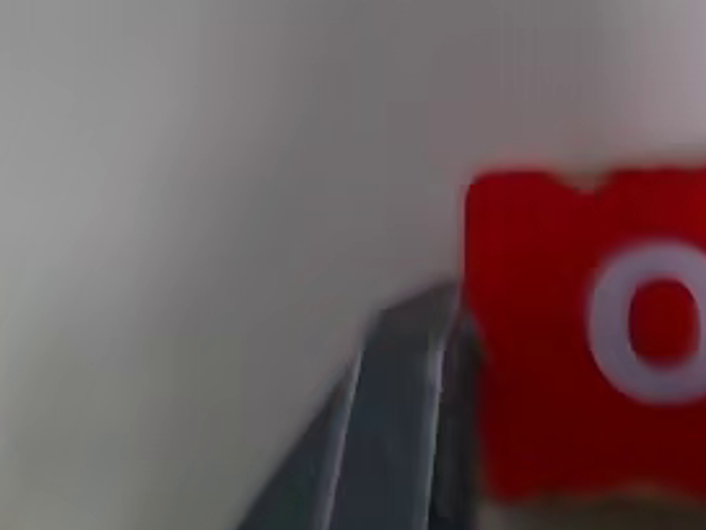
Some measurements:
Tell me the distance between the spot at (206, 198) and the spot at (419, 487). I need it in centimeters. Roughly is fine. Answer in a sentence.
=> Measured in 3D, the distance from the spot at (206, 198) to the spot at (419, 487) is 5 cm.
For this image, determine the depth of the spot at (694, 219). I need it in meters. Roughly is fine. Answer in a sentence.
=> The distance from the camera to the spot at (694, 219) is 0.09 m.
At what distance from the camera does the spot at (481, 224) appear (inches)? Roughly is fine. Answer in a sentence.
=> Along the camera's viewing axis, the spot at (481, 224) is 4 in out.
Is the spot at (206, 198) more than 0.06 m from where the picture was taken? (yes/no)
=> Yes
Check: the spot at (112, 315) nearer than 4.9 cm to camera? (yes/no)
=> No
